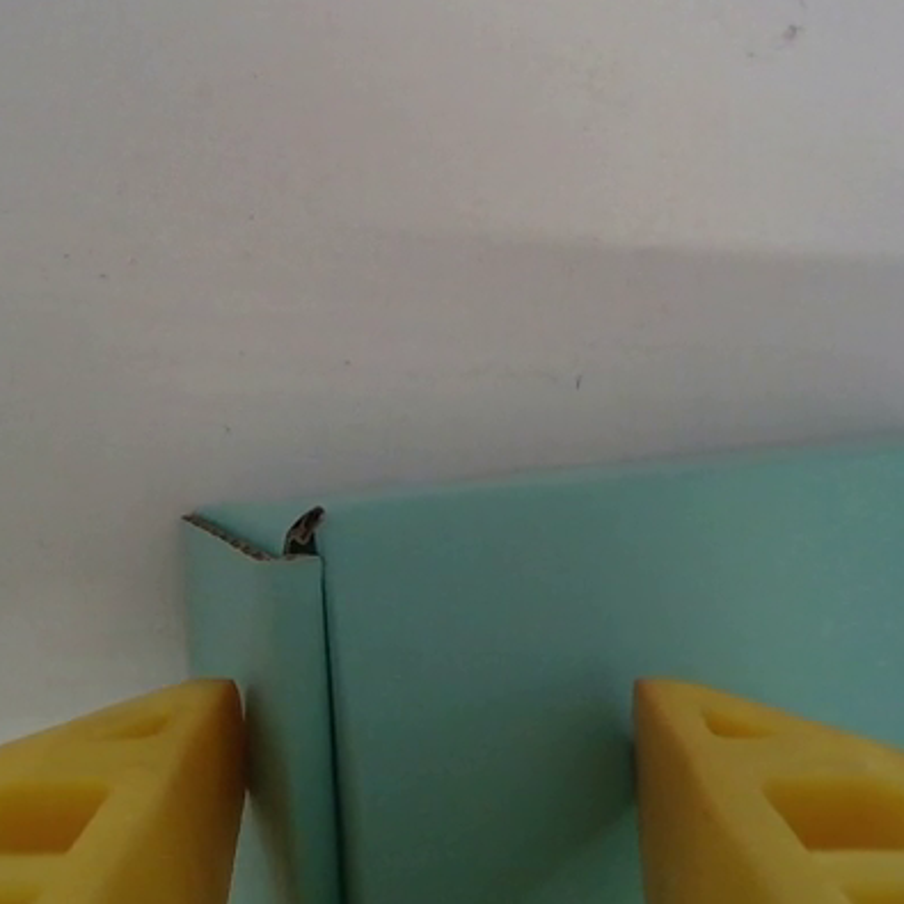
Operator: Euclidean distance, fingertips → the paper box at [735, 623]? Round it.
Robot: 0.03 m
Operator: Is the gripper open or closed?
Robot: It is open.
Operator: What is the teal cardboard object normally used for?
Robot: It is normally used for packaging or storing things.
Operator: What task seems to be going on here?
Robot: The gripper seems to be positioned to grasp or handle a cardboard box.
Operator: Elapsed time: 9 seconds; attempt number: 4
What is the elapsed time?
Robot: 9 seconds
